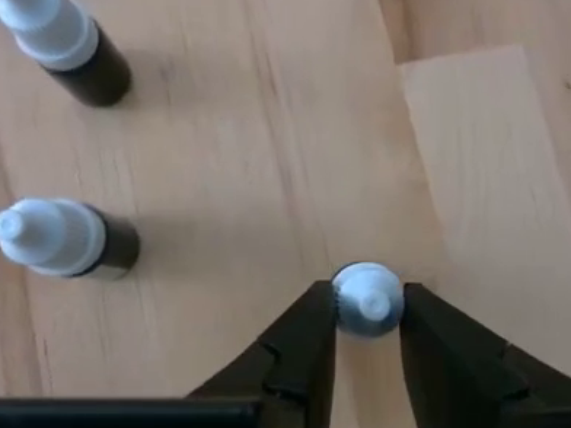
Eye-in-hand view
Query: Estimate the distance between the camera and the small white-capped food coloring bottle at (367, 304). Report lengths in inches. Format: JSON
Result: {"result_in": 3.8}
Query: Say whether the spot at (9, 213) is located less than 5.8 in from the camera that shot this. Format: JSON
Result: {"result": true}
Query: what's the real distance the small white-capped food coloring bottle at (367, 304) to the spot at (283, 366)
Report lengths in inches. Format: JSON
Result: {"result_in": 1.4}
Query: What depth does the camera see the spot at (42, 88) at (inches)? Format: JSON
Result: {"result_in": 6.2}
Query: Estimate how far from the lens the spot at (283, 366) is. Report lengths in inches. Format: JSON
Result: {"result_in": 2.6}
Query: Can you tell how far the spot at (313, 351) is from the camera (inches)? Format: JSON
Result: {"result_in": 2.8}
